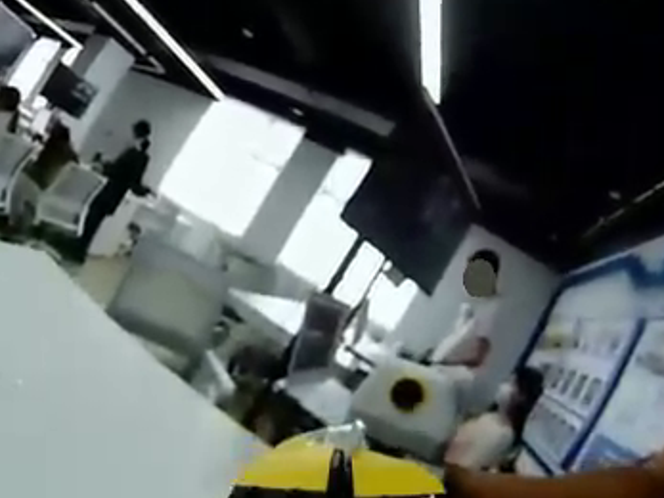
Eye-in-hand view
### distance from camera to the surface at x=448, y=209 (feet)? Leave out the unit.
4

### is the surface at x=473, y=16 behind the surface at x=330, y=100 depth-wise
No

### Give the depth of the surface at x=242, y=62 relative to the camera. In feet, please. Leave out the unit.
14

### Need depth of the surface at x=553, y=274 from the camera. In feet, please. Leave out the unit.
14

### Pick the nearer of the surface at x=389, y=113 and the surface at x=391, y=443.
surface at x=391, y=443

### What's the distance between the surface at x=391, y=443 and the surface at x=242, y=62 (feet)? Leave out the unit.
16

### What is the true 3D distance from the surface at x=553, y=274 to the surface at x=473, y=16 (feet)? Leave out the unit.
11

